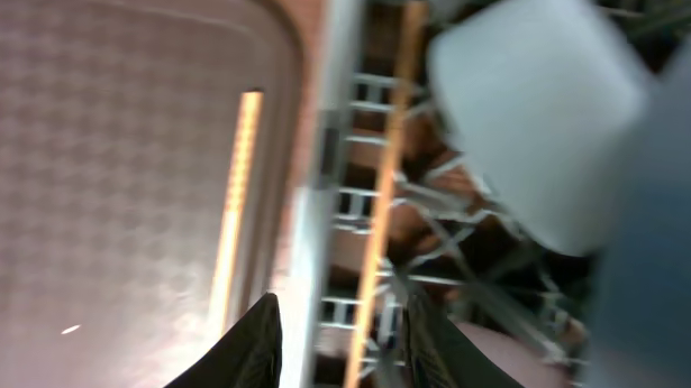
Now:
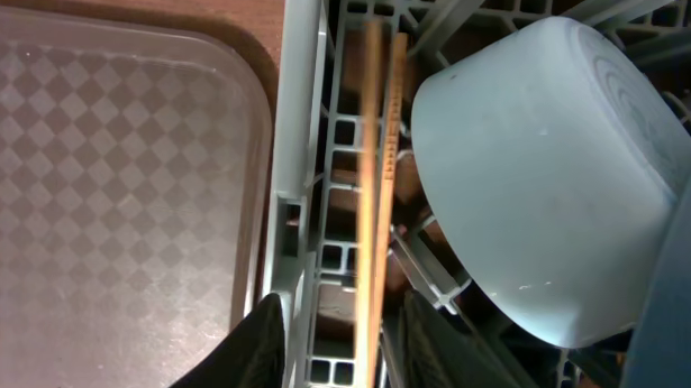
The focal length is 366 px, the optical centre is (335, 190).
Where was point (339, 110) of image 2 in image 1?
[361, 70]
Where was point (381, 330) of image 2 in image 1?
[390, 276]
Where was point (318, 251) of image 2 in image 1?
[333, 196]
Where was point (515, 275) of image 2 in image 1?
[527, 175]
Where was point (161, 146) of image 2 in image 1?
[191, 98]
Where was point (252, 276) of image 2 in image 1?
[270, 224]
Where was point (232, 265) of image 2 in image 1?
[251, 213]
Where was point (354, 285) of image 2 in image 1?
[367, 231]
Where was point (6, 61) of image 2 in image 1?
[48, 10]
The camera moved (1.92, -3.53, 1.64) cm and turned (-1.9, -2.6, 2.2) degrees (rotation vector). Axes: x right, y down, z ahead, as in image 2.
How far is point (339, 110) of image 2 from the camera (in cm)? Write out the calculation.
Same point in image 1: (361, 70)
Lens distortion: small
With the camera's turn undone = (361, 70) rotated by (1.9, 2.6, -2.2) degrees = (373, 55)
Shift in y = 55 - 110 = -55 px
Pixels from centre = 55 - 190 = -135 px
Depth = (focal length × move down - pixels from centre × move ahead) / shift = (366 × (-3.53) - (-135) × 1.64) / (-55) = (-1291.98 - (-221.4)) / (-55) = -1070.58 / (-55) = 19.5 cm
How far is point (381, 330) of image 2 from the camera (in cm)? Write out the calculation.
Same point in image 1: (390, 276)
Lens distortion: small
With the camera's turn undone = (390, 276) rotated by (1.9, 2.6, -2.2) degrees = (410, 261)
Shift in y = 261 - 330 = -69 px
Pixels from centre = 261 - 190 = 71 px
Depth = (focal length × move down - pixels from centre × move ahead) / shift = (366 × (-3.53) - 71 × 1.64) / (-69) = (-1291.98 - 116.44) / (-69) = -1408.42 / (-69) = 20.4 cm
